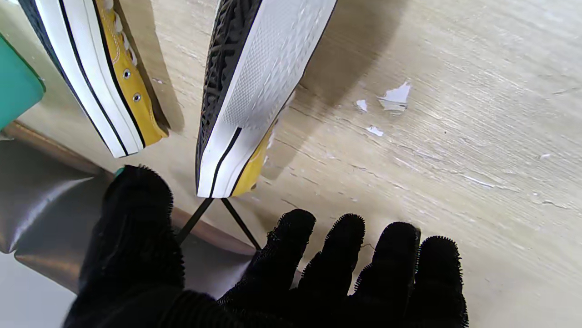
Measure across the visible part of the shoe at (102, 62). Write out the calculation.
Actual size ≈ 5.9 cm
Edge pixels: (66, 82), (131, 47)
Size in the image = √((131 - 66)² + (82 - 47)²) = 74 px
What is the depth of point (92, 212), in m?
0.503
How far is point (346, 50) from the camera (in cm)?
15.2
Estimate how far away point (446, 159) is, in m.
0.179
